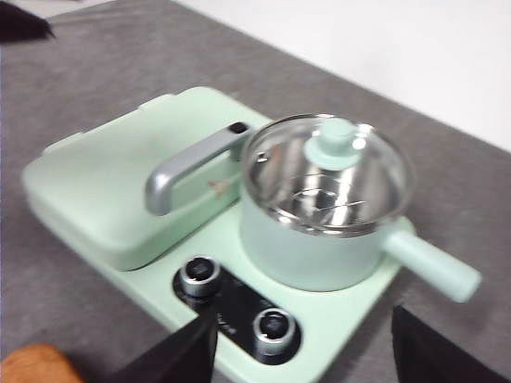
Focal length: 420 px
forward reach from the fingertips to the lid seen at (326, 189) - 12.4 inches
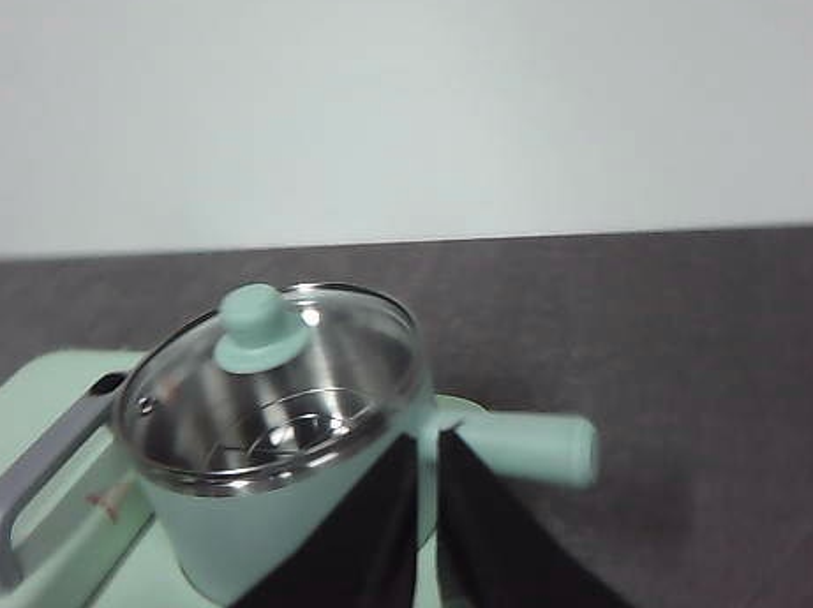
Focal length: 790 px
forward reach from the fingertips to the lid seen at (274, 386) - 11.8 inches
